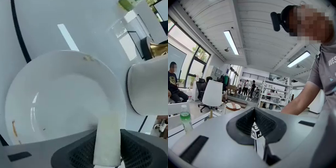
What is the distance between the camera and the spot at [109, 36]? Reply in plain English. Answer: It's roughly 0.157 m from the lens.
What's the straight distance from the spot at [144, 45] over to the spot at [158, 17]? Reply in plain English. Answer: Close to 2.757 m.
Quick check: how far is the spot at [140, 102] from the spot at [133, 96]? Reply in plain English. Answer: That's roughly 0.018 m.
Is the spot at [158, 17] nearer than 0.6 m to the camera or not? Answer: No
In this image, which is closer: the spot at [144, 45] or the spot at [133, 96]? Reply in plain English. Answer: I'd say the spot at [133, 96].
